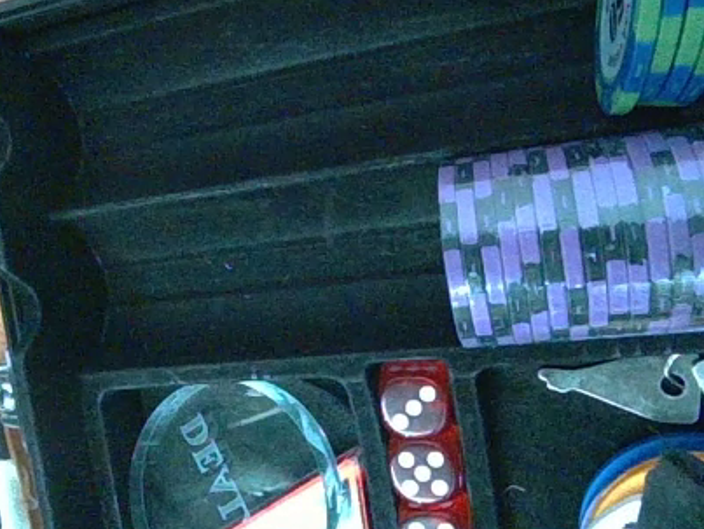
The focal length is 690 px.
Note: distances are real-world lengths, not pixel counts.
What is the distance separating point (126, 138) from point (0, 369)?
3.55 inches

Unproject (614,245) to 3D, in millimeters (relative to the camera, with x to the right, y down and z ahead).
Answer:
(46, -4, 125)

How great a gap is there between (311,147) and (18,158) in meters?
0.075

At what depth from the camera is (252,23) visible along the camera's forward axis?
164 millimetres

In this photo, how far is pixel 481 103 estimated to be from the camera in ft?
0.528

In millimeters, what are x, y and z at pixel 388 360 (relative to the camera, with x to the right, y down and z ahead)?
(8, 22, 160)

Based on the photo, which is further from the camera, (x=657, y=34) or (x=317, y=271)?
(x=317, y=271)

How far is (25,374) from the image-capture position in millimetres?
164

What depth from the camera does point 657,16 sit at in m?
0.120

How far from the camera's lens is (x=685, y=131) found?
132 millimetres

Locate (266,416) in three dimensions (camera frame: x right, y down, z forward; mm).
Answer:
(-22, 38, 173)

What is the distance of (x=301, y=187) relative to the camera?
164 mm

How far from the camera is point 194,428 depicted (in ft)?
0.586

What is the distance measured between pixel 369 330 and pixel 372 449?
28mm

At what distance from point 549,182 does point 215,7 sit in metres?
0.089

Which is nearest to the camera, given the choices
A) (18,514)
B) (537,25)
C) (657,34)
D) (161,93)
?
(657,34)

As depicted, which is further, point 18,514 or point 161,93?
point 18,514

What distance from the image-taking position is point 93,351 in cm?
18.1

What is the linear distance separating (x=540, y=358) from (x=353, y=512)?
5.9 cm

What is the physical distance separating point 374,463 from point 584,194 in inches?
3.10

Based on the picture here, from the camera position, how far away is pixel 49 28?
16.3 cm

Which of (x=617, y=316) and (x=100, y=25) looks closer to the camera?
(x=617, y=316)

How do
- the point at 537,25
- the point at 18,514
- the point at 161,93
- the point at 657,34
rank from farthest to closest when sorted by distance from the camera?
1. the point at 18,514
2. the point at 161,93
3. the point at 537,25
4. the point at 657,34
